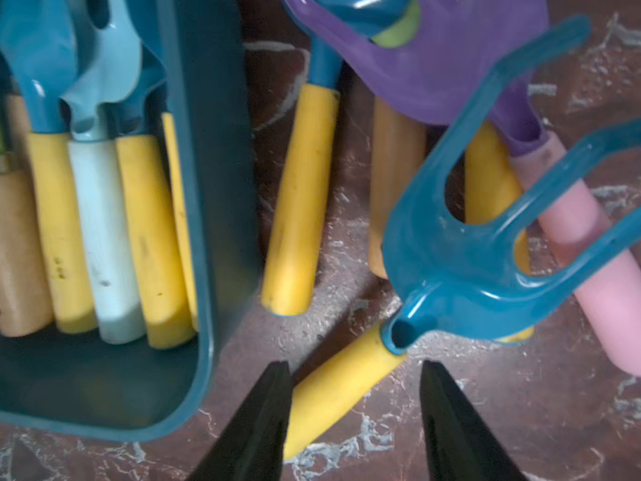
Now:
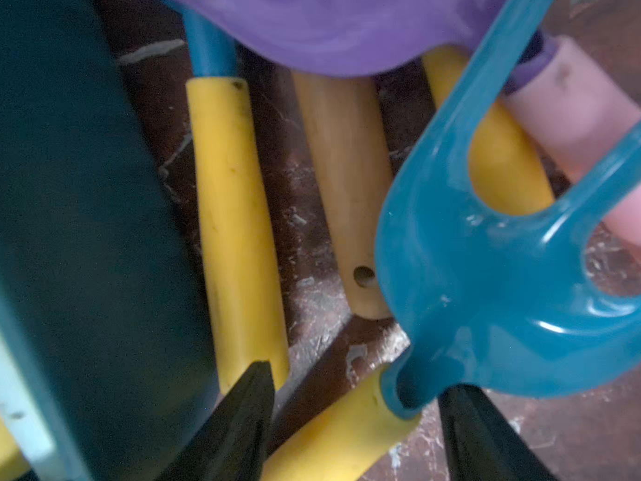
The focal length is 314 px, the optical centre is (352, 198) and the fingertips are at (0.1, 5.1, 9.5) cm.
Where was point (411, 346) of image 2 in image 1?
[402, 306]
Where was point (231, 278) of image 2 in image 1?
[295, 225]
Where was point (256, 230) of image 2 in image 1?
[319, 197]
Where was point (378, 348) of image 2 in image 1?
[377, 305]
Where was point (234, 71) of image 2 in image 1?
[335, 85]
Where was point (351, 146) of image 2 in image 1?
[403, 160]
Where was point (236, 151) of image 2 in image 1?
[323, 139]
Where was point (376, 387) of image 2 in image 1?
[377, 334]
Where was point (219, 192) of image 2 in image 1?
[305, 164]
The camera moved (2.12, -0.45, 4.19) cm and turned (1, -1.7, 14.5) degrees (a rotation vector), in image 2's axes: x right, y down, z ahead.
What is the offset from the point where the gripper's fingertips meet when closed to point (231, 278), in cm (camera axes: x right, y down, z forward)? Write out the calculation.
In image 1: (295, 225)
Lens distortion: small
Corrected for the turn = (295, 225) rotated by (-1, 1.7, -14.5) degrees = (314, 243)
Shift in x = 314 - 231 = 83 px
Pixels from centre = 314 - 352 = -38 px
Depth = (focal length · move right - pixels from centre · move ahead) / shift = (314 · 2.12 - (-38) · 4.19) / 83 = (665.68 - (-159.22)) / 83 = 824.9 / 83 = 9.9 cm
Right of the camera = (x - centre x) · depth / focal length = (231 - 352) · 9.9 / 314 = -3.8 cm
Down from the camera = (y - centre y) · depth / focal length = (278 - 198) · 9.9 / 314 = 2.5 cm
Offset = (right, down, depth) - fingertips = (-3.8, 2.5, 9.9) - (0.1, 5.1, 9.5) = (-3.9, -2.6, 0.4) cm
Between the fingers? no
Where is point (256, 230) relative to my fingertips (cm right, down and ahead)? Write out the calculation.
In image 1: (319, 197)
Lens distortion: small
Corrected for the turn = (319, 197) rotated by (-1, 1.7, -14.5) degrees = (330, 210)
Shift in x = 330 - 256 = 74 px
Pixels from centre = 330 - 352 = -22 px
Depth = (focal length · move right - pixels from centre · move ahead) / shift = (314 · 2.12 - (-22) · 4.19) / 74 = (665.68 - (-92.18)) / 74 = 757.86 / 74 = 10.2 cm
Right of the camera = (x - centre x) · depth / focal length = (256 - 352) · 10.2 / 314 = -3.1 cm
Down from the camera = (y - centre y) · depth / focal length = (230 - 198) · 10.2 / 314 = 1.0 cm
Offset = (right, down, depth) - fingertips = (-3.1, 1.0, 10.2) - (0.1, 5.1, 9.5) = (-3.2, -4.1, 0.7) cm
Between the fingers? no
